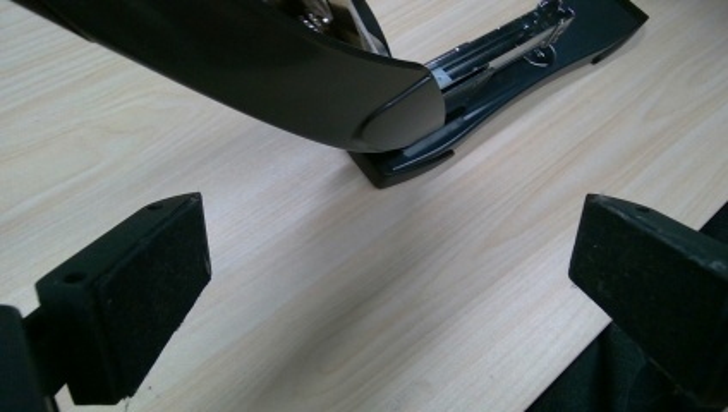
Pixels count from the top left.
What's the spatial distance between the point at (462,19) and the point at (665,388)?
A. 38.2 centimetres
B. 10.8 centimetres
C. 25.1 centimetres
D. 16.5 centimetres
C. 25.1 centimetres
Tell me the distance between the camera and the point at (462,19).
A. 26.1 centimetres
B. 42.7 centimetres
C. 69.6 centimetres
A. 26.1 centimetres
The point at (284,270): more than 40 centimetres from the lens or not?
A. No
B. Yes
A. No
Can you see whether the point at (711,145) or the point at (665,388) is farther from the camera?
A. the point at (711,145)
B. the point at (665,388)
A. the point at (711,145)
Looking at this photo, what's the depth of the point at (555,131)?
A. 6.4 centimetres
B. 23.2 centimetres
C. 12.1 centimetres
B. 23.2 centimetres
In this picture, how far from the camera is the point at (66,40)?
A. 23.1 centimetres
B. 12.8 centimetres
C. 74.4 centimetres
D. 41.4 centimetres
A. 23.1 centimetres
